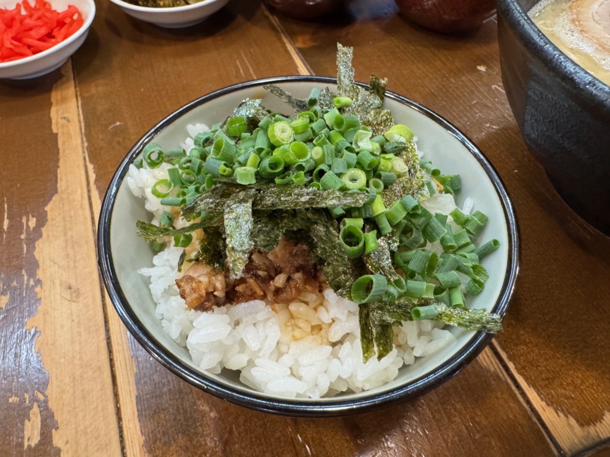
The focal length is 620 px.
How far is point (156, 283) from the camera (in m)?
0.20
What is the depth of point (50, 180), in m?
0.26
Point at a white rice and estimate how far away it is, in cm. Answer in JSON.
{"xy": [283, 334], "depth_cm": 19.4}
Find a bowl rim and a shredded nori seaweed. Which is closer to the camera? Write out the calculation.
Bowl rim: at (302, 404), depth ≈ 15.8 cm
Shredded nori seaweed: at (272, 197), depth ≈ 18.5 cm
Depths: 15.8 < 18.5
Answer: bowl rim
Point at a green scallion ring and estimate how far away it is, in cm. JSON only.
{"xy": [369, 288], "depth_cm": 17.9}
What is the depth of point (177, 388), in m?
0.19
